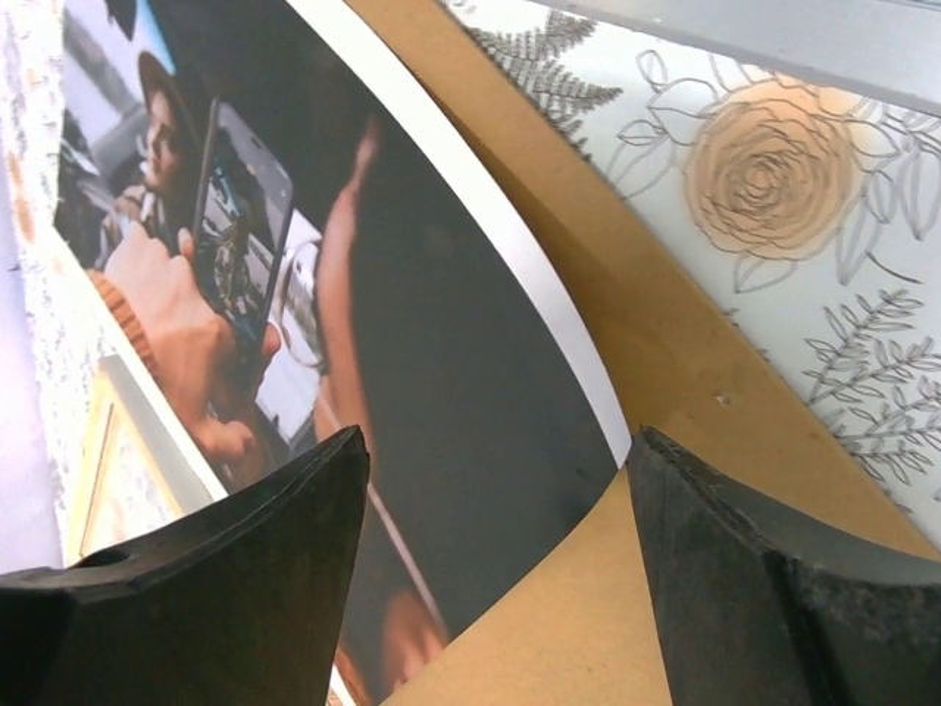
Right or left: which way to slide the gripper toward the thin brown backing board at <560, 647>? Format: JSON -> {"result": "right"}
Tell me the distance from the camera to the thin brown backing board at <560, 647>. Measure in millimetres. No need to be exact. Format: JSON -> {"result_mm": 232}
